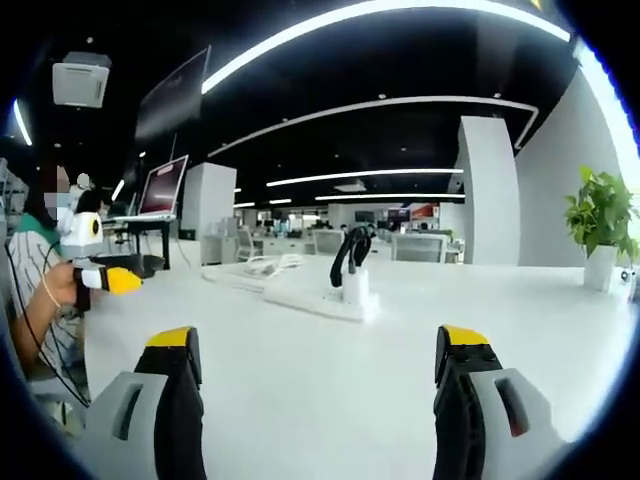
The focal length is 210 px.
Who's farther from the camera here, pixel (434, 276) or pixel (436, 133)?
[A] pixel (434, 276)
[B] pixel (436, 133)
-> B
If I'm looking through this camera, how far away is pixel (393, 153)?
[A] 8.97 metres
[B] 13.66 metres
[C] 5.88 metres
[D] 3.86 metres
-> D
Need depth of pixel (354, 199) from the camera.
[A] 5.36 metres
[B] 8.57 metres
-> A
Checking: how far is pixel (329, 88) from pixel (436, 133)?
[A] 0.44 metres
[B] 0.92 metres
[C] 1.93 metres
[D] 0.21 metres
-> C
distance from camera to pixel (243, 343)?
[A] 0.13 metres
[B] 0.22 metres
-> B
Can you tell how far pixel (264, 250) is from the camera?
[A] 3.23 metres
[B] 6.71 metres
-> A
